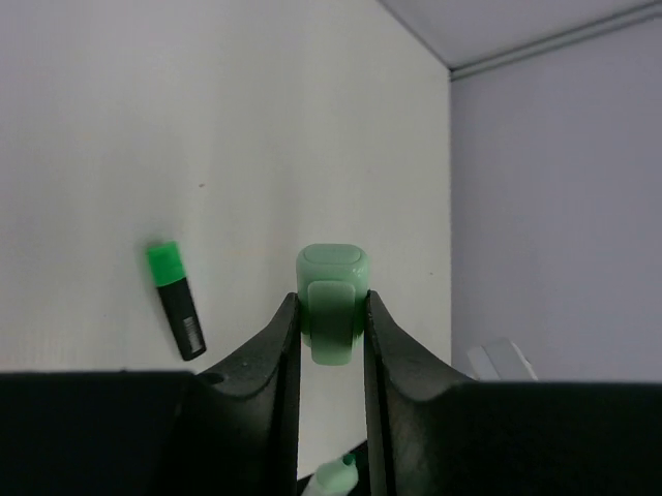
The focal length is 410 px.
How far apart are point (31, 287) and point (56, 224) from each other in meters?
0.047

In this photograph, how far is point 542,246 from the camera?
763 millimetres

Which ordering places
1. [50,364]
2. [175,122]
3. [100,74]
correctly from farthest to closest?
[175,122] → [100,74] → [50,364]

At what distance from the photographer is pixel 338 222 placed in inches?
21.27

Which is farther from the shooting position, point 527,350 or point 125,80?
point 527,350

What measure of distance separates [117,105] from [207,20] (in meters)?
0.139

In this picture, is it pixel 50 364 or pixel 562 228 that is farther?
pixel 562 228

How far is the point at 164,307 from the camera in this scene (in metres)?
0.341

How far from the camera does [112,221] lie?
12.56 inches

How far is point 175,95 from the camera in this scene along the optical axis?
364 millimetres

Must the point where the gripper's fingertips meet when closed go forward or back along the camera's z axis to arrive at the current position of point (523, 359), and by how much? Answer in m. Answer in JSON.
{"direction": "forward", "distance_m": 0.057}

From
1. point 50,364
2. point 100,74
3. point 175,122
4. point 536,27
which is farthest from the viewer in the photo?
point 536,27

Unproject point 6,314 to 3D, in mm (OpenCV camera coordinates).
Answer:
(-219, 43, 265)

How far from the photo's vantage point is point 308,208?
19.51 inches

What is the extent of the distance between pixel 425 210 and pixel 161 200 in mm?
495

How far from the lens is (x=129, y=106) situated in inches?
13.09

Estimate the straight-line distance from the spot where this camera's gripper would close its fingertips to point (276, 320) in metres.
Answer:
0.035

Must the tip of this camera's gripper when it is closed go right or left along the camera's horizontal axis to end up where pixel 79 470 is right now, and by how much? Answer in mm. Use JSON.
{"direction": "left", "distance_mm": 17}

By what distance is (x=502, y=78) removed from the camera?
0.830 m

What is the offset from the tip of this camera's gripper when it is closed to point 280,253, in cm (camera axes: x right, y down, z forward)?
(-6.2, -1.4, 30.8)

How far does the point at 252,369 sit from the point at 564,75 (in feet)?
2.895

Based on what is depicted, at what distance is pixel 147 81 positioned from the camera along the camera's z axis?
345 millimetres

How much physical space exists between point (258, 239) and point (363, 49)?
1.169 feet

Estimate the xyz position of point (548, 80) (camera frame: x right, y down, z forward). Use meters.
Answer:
(0.408, -0.328, 0.774)

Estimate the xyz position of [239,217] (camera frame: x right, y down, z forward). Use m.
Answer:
(-0.100, -0.033, 0.415)

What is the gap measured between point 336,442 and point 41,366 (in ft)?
1.179

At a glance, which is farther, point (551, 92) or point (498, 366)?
point (551, 92)
